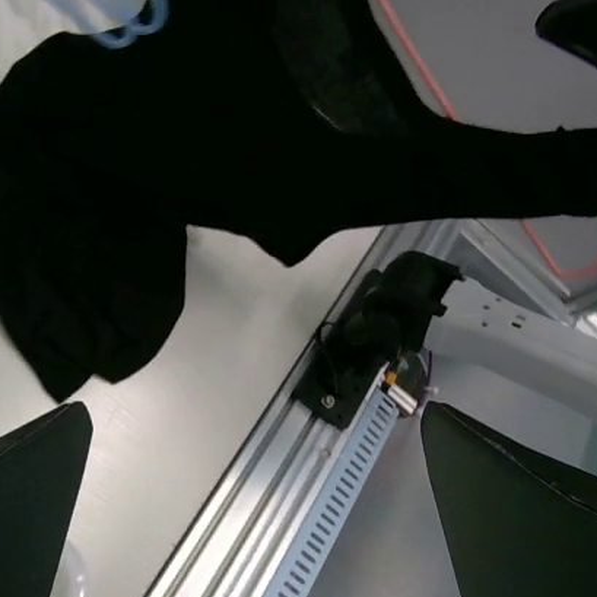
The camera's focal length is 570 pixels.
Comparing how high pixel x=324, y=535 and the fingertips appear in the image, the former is lower.
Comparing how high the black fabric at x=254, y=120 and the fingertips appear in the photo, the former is higher.
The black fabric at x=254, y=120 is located 280 millimetres from the end effector's fingertips.
